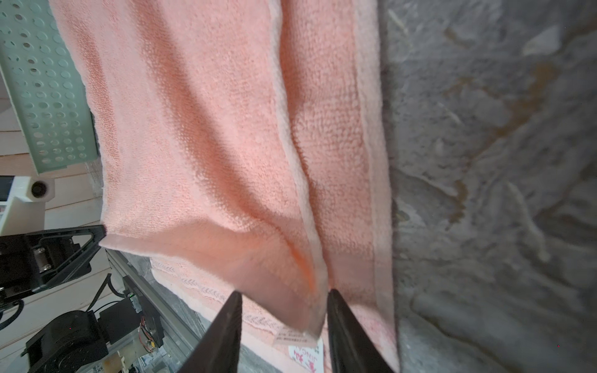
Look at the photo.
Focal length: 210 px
(1) in this photo, which way does the teal basket near (42, 78) have to slide to end up at the pink towel near (235, 94): right or left?
Solution: right
(2) Does the pink towel near (235, 94) have to move farther from or closer to the camera to get to the teal basket near (42, 78)?
Solution: farther
